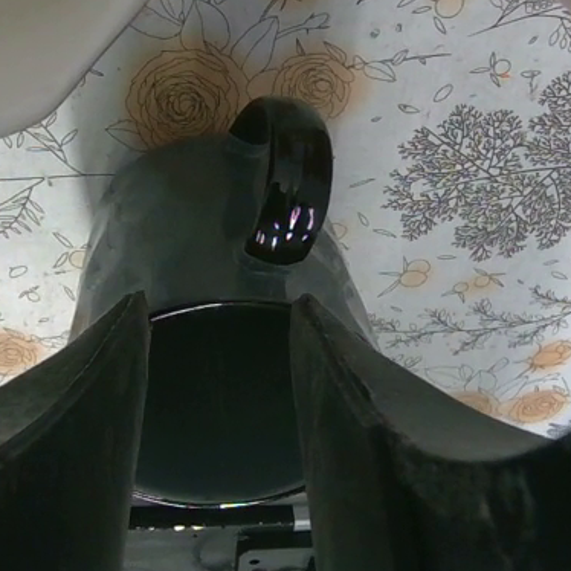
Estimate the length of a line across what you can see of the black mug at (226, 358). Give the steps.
Actual span ≈ 11.6 cm
Endpoints: (181, 142), (256, 502)
Span in the image = sqrt((256 - 181)^2 + (502 - 142)^2) = 368 px
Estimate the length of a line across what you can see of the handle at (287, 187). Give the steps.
Actual span ≈ 4.0 cm
Endpoints: (275, 97), (297, 261)
Span in the image = sqrt((297 - 275)^2 + (261 - 97)^2) = 165 px
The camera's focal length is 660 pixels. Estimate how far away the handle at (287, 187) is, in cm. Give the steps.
Distance = focal length * actual span / span in the image = 660 * 4.0 / 165 = 16.0 cm
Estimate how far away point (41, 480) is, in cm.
6.3
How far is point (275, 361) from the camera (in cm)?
16.7
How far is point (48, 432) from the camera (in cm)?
7.4
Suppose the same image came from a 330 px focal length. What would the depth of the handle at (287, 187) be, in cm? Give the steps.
Distance = focal length * actual span / span in the image = 330 * 4.0 / 165 = 8.0 cm
